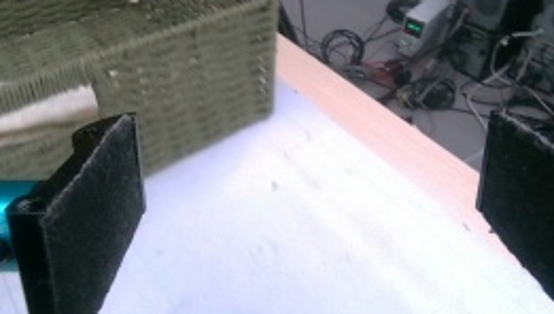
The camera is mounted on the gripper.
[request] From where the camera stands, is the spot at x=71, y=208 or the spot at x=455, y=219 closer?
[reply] the spot at x=71, y=208
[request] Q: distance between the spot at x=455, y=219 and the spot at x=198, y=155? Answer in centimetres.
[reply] 21.0cm
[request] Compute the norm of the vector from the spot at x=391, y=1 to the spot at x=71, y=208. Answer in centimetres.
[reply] 211.0cm
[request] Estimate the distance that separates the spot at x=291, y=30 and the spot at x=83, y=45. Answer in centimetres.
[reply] 105.1cm
